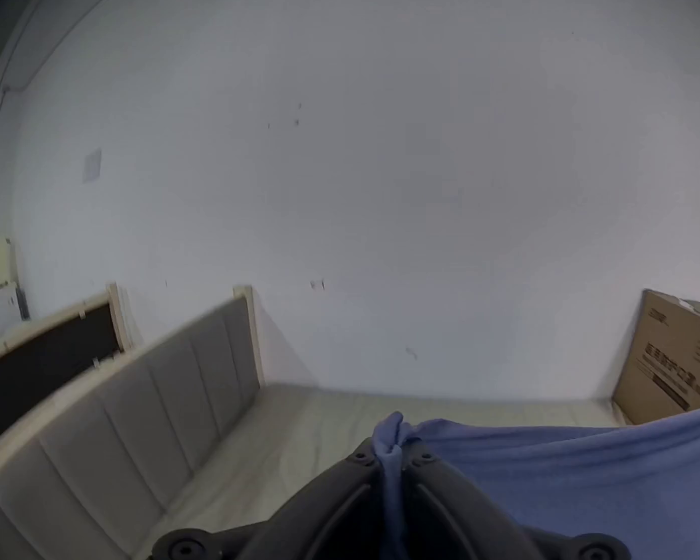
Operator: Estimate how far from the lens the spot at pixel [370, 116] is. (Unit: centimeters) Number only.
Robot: 81.7
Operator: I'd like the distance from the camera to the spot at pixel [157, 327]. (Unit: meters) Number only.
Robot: 1.162
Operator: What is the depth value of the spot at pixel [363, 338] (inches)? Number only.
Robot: 38.2
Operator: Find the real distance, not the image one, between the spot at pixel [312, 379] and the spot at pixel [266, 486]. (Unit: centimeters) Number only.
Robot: 49.1
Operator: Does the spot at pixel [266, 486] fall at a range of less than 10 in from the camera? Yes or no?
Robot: No
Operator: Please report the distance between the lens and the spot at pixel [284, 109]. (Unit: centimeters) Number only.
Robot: 86.4
